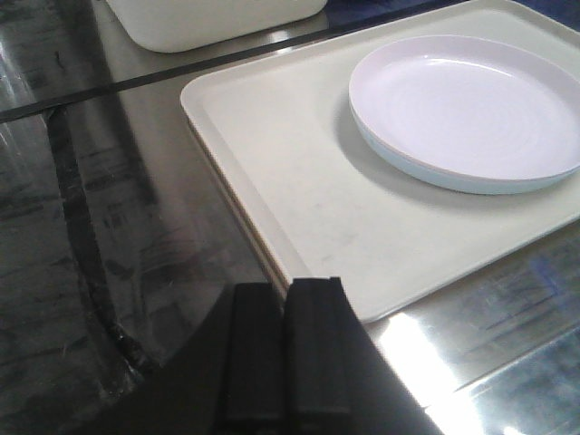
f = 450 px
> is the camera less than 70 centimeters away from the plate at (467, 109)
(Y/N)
Y.
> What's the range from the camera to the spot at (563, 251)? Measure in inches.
10.8 inches.
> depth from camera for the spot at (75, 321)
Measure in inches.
9.9 inches.
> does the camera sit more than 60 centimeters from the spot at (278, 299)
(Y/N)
N.
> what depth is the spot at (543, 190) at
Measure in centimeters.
30.7 centimeters.
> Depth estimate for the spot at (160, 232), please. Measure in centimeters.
29.3 centimeters.
